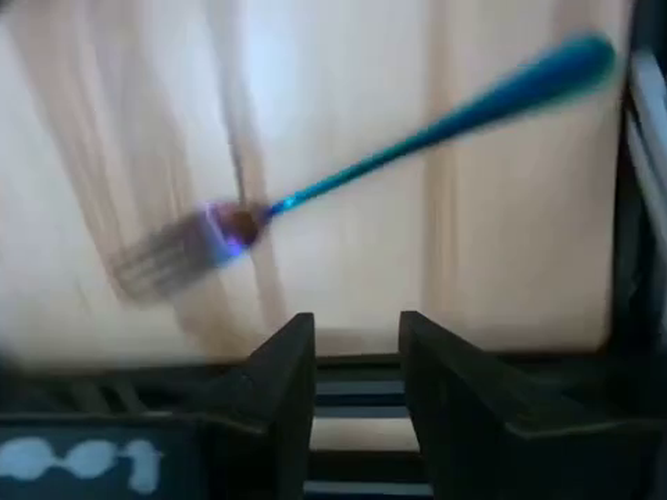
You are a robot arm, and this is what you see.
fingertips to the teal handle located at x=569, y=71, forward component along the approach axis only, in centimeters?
The teal handle located at x=569, y=71: 9.6 cm.
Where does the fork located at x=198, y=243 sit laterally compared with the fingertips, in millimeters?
It's 69 mm to the left.
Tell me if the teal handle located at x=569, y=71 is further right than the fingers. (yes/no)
Yes.
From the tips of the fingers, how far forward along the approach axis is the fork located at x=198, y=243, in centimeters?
Around 10.6 cm forward.
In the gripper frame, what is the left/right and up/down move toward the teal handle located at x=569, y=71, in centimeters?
Go 8.9 cm to the right and 6.3 cm up.
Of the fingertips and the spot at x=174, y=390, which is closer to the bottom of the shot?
The spot at x=174, y=390 is closer to the bottom edge than the fingertips.
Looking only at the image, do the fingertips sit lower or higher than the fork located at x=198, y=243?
In the image, the fingertips appear lower than the fork located at x=198, y=243.
